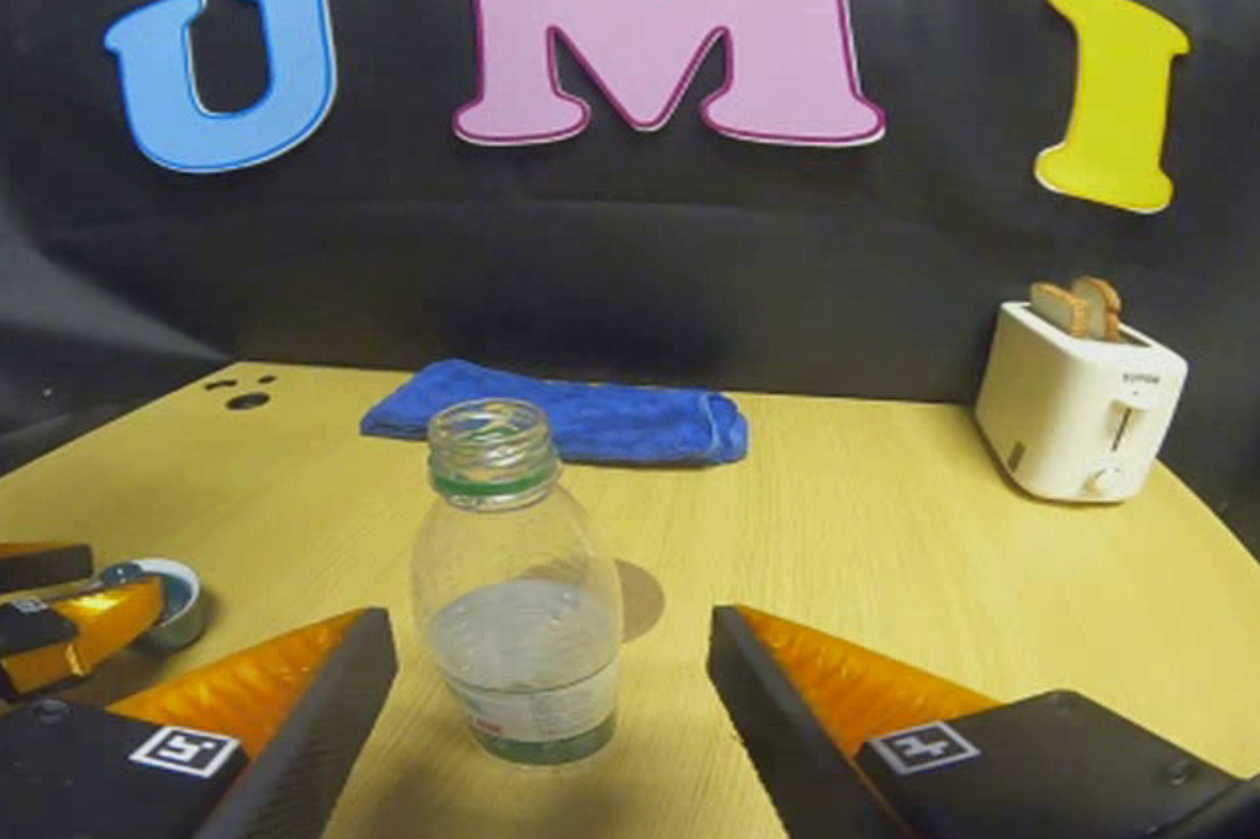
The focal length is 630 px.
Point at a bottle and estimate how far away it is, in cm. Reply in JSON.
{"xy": [517, 578], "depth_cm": 16.6}
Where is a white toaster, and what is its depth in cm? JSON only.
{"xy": [1079, 394], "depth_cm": 36.7}
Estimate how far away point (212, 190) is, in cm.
62.4
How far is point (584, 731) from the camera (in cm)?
20.4
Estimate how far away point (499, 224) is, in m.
0.60
